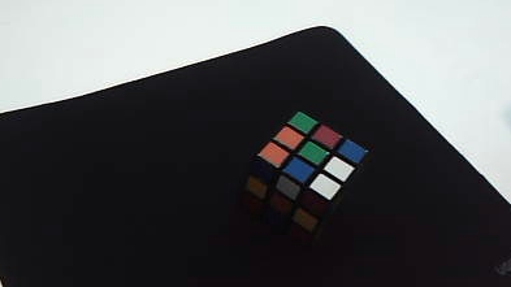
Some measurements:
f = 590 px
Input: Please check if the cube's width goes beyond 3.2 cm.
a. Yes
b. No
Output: a. Yes
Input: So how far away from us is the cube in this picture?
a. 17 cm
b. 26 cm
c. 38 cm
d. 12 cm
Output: c. 38 cm
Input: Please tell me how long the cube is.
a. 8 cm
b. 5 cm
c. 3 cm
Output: a. 8 cm
